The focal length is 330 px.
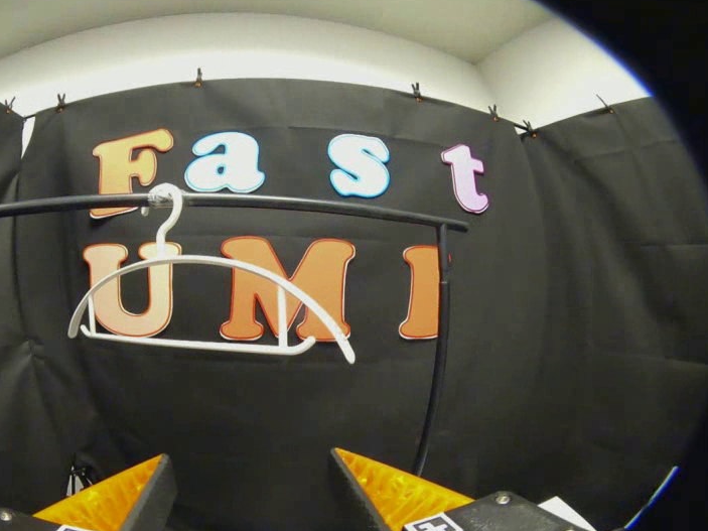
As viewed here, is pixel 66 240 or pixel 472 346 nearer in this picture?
pixel 66 240

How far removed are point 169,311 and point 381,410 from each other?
0.762 m

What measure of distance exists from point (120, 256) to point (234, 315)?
41.7 cm

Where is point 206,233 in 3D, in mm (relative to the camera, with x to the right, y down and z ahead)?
(-427, -118, 877)

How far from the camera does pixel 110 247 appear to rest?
0.772 metres

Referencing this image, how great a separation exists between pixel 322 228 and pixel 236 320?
0.403 meters

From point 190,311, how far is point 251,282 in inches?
8.11

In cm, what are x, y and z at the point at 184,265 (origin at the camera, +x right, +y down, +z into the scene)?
(-48.7, -0.9, 84.1)

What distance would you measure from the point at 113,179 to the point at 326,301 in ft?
2.733

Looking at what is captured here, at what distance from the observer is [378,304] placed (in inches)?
38.48

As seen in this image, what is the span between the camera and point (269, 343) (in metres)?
0.868

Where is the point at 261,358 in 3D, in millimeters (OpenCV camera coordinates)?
(-261, 306, 868)

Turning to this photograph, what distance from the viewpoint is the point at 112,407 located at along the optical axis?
29.05 inches

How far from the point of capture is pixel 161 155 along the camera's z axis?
86.9cm

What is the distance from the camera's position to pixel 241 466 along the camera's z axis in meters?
0.842

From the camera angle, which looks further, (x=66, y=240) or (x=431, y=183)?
(x=431, y=183)

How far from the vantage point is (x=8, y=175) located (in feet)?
2.044

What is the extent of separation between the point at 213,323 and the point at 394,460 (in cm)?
85.7

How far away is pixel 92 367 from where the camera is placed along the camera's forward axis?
0.742 m

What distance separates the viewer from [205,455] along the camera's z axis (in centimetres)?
81.0

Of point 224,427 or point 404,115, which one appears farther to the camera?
point 404,115
